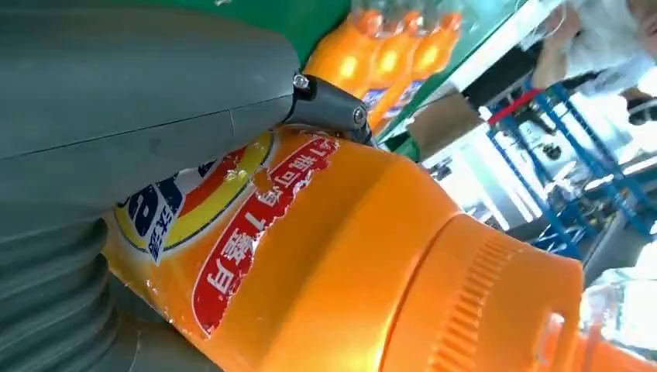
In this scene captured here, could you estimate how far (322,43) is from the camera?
0.368 meters

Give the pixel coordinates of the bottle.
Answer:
(333, 256)
